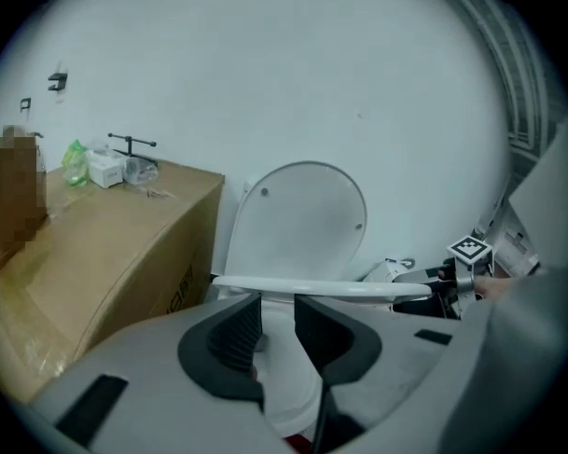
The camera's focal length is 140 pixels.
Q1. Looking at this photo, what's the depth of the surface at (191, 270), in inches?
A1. Maybe 14.7 in.

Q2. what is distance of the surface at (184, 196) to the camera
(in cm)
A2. Looks like 29.4 cm.

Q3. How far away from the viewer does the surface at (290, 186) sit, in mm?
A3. It's about 304 mm away.

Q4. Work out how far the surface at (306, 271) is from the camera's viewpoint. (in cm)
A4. The surface at (306, 271) sits about 42.1 cm away.

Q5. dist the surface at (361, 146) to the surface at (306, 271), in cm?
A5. Approximately 50.4 cm.

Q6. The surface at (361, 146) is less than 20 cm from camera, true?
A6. no

